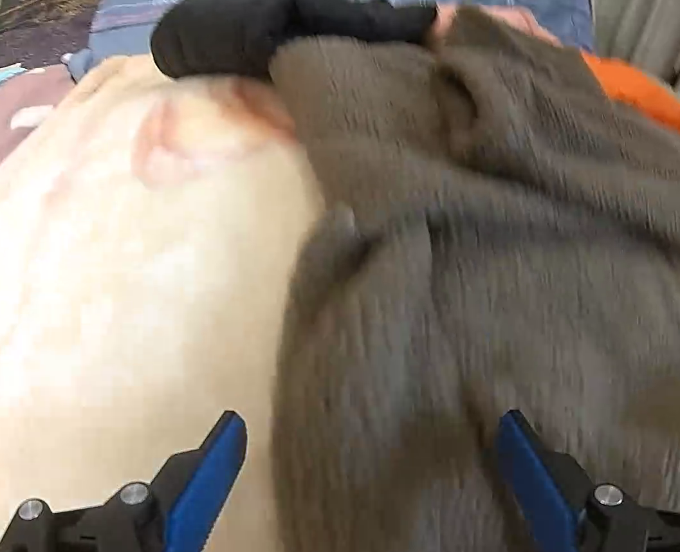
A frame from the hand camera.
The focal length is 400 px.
- Is distance camera to the matt black cloth at (254, 31) smaller than 0.5 meters?
Options: Yes | No
- Yes
- If I'm looking through this camera, how far away is pixel (140, 165)?
Options: 0.079 meters | 0.276 meters | 0.514 meters | 0.148 meters
- 0.276 meters
- Please compare pixel (161, 281) and pixel (233, 227) and say which is nearer to the camera.
Options: pixel (161, 281) | pixel (233, 227)
- pixel (161, 281)
- For pixel (542, 468) and pixel (183, 191), which is farther from the camera?
Options: pixel (183, 191) | pixel (542, 468)
- pixel (183, 191)
- Tell me how far it is between the matt black cloth at (254, 31) and pixel (150, 345).
Options: 0.302 meters | 0.118 meters | 0.189 meters
- 0.302 meters
- How much distance lies between pixel (183, 191) and pixel (161, 281), point to point?
Options: 0.129 meters | 0.080 meters
- 0.080 meters
- nearer the camera? pixel (578, 2) or pixel (150, 345)
Options: pixel (150, 345) | pixel (578, 2)
- pixel (150, 345)
